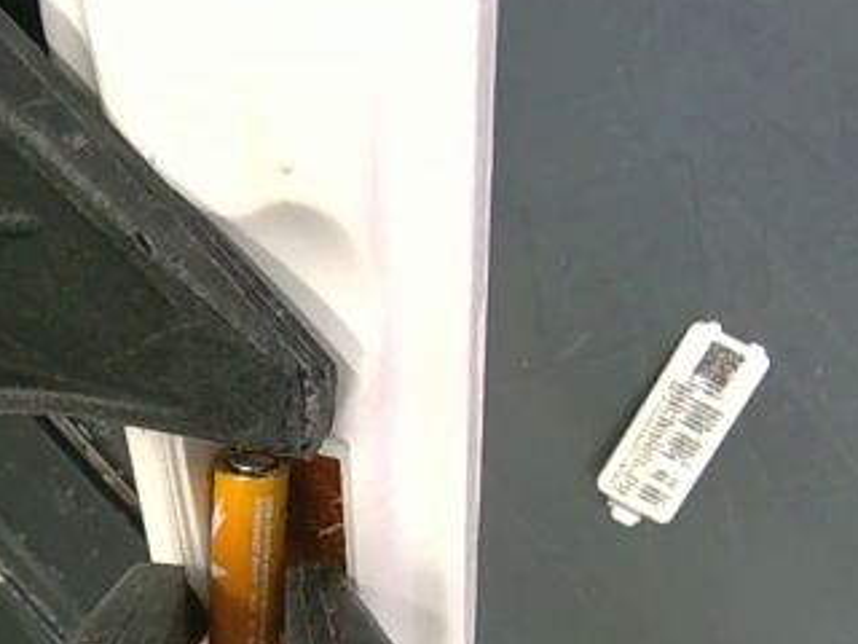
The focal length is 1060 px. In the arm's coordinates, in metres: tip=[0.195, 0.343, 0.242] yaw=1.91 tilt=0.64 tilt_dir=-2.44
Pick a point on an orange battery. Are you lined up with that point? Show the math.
Orange battery: pixel (248, 570)
Spot straight below the gripper: (237, 582)
Offset right in the picture ≈ 0.004 m
Offset up in the picture ≈ 0.005 m
Picture right, in the arm's axes = (cos(yaw), sin(yaw)) = (cos(1.91), sin(1.91)) = (-0.333, 0.943)
Picture up, in the arm's axes = (-sin(yaw), cos(yaw)) = (-0.943, -0.333)
Move = offset right × picture right + offset up × picture up = 0.004 × (-0.333, 0.943) + 0.005 × (-0.943, -0.333) = (-0.006, 0.002) m
New position = tip + move = (0.195, 0.343) + (-0.006, 0.002) = (0.189, 0.345) m
Length of the move = √((-0.006)² + 0.002²) = 0.006 m
Lined up (within 0.02 m)? 0.006 < 0.02, so yes
